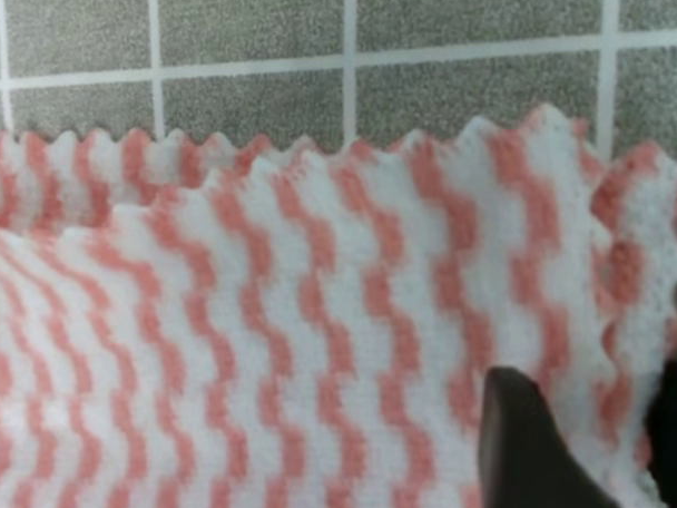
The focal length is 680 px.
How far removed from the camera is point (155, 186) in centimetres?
15.6

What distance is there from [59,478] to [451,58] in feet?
0.478

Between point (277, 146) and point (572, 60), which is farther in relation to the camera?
point (277, 146)

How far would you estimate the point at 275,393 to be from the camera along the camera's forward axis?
15.2 cm

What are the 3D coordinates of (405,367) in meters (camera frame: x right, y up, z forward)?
(0.014, -0.023, 0.139)

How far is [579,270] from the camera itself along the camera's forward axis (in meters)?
0.122

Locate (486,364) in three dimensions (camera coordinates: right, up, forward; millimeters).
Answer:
(29, -22, 132)

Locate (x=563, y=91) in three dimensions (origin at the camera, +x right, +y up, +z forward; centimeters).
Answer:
(3.9, 2.8, 12.0)

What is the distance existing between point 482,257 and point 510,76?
1.31 inches

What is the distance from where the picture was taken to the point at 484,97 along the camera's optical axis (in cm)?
12.6

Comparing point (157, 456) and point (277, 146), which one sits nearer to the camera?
point (277, 146)

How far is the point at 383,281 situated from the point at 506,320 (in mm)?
25

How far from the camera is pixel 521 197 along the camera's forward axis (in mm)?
125

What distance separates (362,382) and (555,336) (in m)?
0.041

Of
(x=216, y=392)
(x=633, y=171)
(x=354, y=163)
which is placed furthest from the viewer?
(x=216, y=392)

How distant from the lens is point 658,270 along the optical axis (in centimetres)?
11.7

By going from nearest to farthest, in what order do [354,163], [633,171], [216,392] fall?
[633,171] < [354,163] < [216,392]

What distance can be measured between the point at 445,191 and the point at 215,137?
0.053 m

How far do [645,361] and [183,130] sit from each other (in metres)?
0.106

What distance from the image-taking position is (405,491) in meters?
0.141

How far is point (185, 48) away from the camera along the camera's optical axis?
0.150 meters

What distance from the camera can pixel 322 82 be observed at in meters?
0.138

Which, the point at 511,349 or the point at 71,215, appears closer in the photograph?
the point at 511,349
